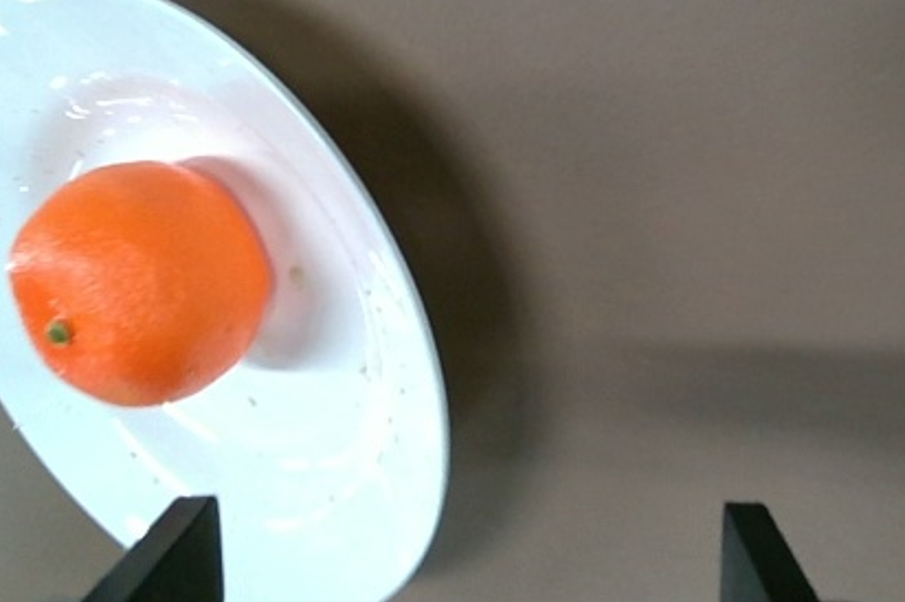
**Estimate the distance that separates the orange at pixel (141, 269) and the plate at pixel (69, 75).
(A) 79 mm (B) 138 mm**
A

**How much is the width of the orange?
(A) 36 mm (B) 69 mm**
B

